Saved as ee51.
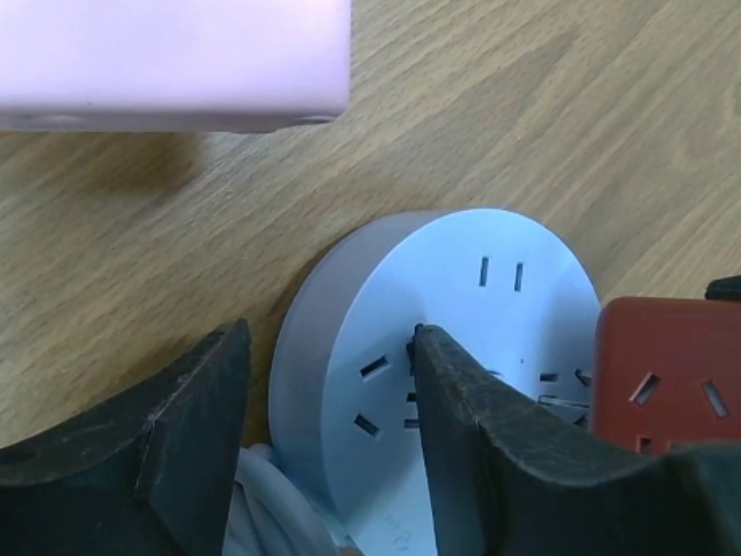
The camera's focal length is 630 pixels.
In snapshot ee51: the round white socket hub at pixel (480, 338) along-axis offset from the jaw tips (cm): 0.5
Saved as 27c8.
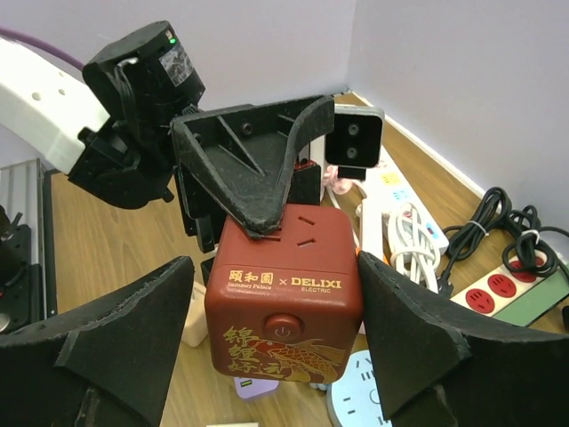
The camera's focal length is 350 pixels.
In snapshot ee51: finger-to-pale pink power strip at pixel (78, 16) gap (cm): 9.1
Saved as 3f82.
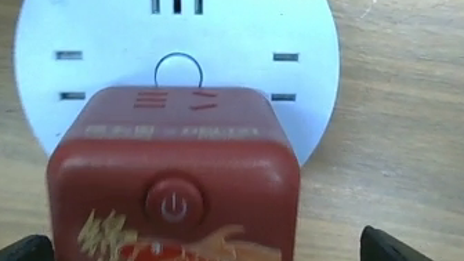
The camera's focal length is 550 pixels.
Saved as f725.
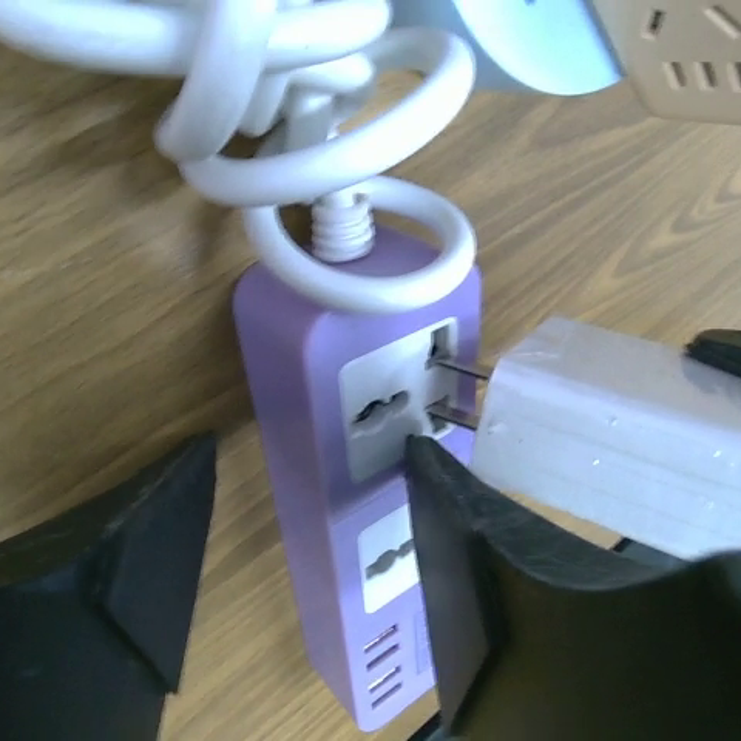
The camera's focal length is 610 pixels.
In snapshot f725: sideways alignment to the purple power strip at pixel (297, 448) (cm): 0.2 to the left
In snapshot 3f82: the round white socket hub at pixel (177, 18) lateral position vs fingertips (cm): 0.8 to the left
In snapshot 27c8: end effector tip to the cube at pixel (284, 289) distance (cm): 3.2
